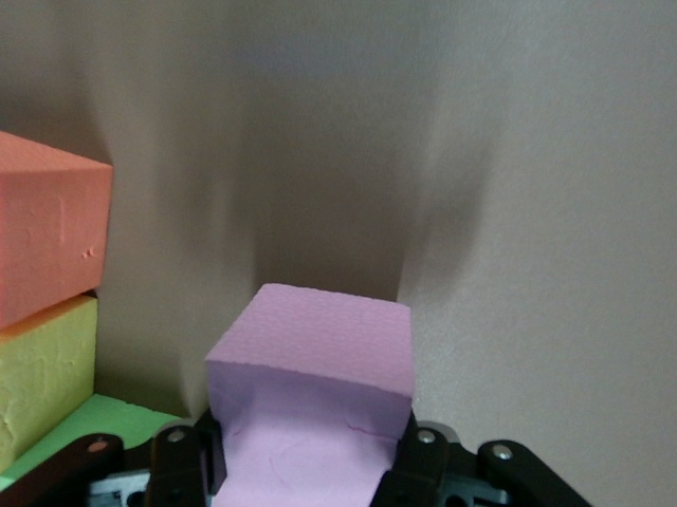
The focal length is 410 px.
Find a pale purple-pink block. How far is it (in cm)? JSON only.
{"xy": [311, 370], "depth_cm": 11.0}
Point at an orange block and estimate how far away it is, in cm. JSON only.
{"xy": [55, 190], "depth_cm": 16.3}
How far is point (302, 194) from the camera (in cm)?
18.4
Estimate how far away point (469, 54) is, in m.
0.162
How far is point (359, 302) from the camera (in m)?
0.149
